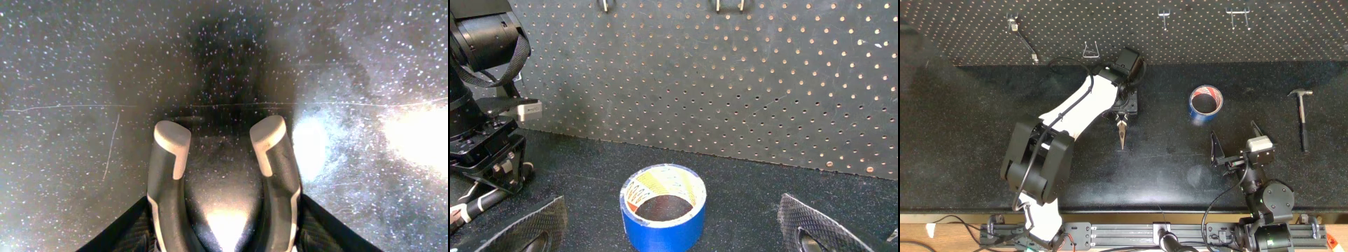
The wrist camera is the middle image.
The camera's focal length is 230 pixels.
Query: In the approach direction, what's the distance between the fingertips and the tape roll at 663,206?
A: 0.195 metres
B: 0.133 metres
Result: B
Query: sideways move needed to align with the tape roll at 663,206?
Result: 0.014 metres left
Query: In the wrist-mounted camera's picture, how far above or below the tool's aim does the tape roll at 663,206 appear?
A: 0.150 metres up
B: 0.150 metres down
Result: B
